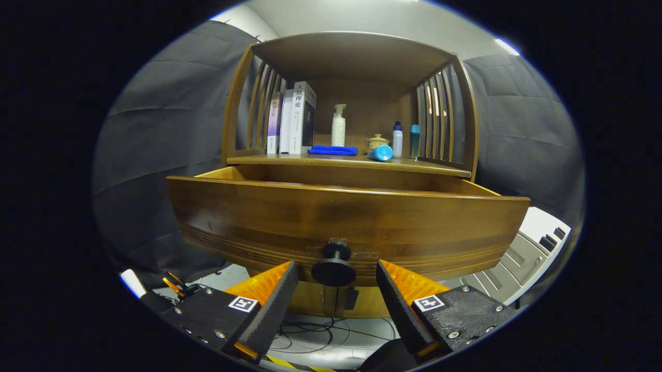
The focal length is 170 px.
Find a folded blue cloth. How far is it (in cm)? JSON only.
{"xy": [332, 150], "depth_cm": 46.9}
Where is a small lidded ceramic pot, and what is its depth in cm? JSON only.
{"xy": [376, 141], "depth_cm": 48.4}
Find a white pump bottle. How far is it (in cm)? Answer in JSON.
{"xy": [338, 125], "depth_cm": 49.3}
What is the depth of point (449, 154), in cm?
35.5
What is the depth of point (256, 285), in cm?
9.4
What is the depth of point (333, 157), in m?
0.33
